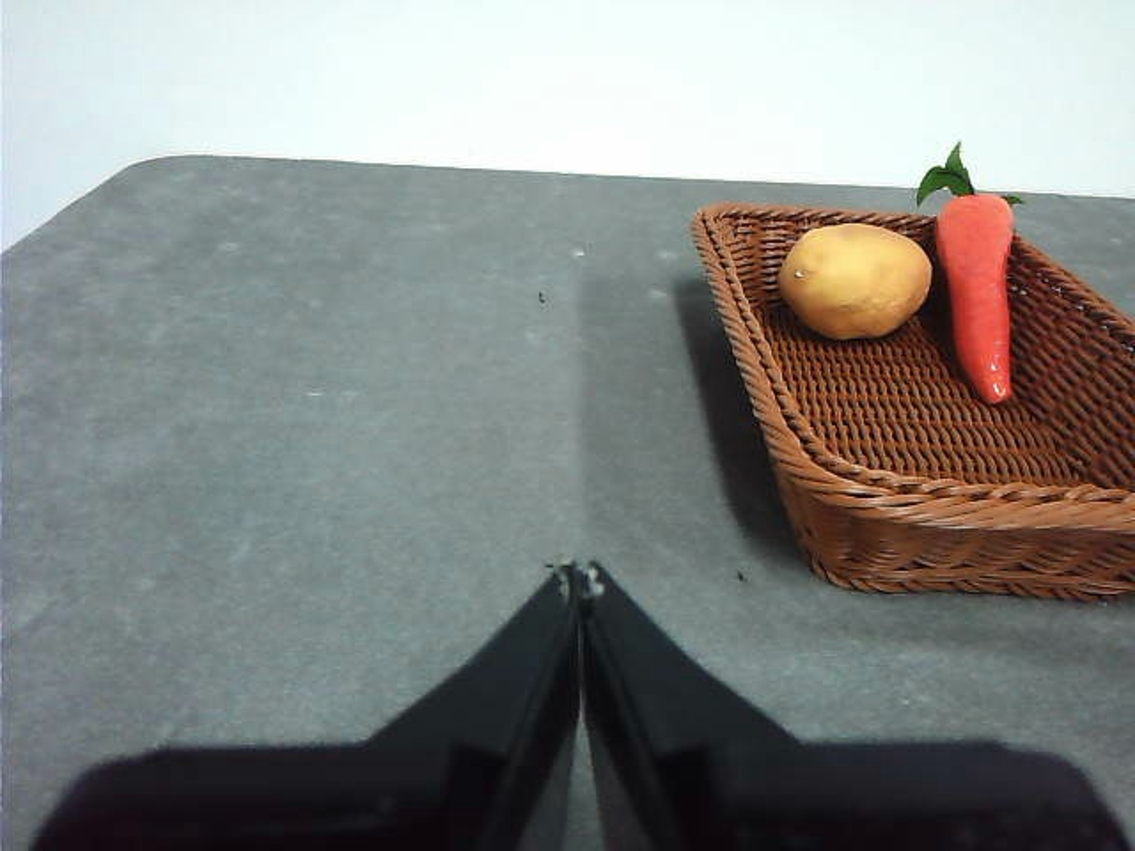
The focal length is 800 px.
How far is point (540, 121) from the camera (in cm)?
70.3
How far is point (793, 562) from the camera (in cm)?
31.2
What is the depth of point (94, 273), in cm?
48.0
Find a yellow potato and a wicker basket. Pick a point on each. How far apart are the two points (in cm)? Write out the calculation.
Yellow potato: at (853, 282), depth ≈ 41.3 cm
Wicker basket: at (919, 486), depth ≈ 24.9 cm
Difference across the image ≈ 9.9 cm
Depth difference = 41.3 − 24.9 = 16.4 cm
Straight-line distance = √(difference across the image² + depth difference²) = √(9.9² + 16.4²) = 19.2 cm
